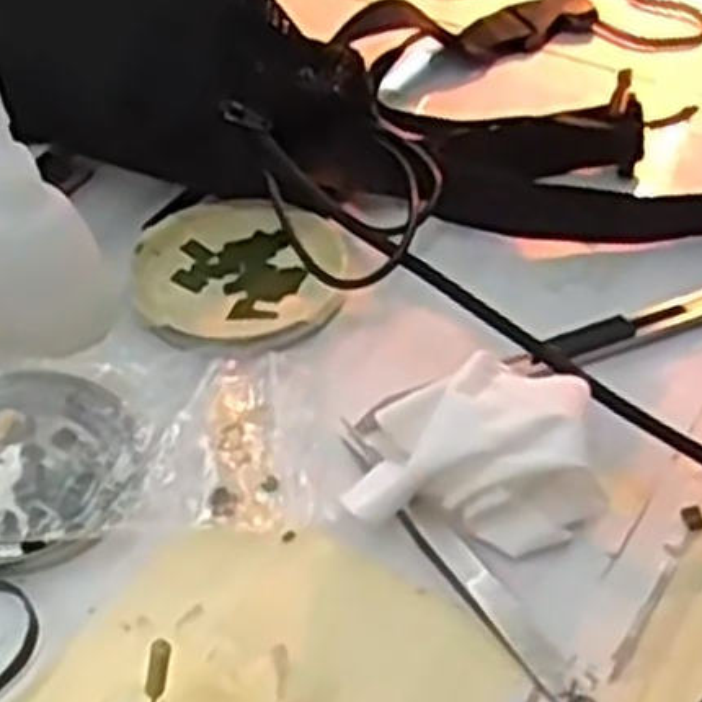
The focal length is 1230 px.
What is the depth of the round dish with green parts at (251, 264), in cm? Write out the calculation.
Opposite edges: (131, 266), (370, 264)
Real span ≈ 8.9 cm
Span in the image = √((370 − 131)² + (266 − 264)²) = 239 px
Depth = focal length × real span ÷ span in the image = 1230 × 8.9 ÷ 239 = 45.8 cm
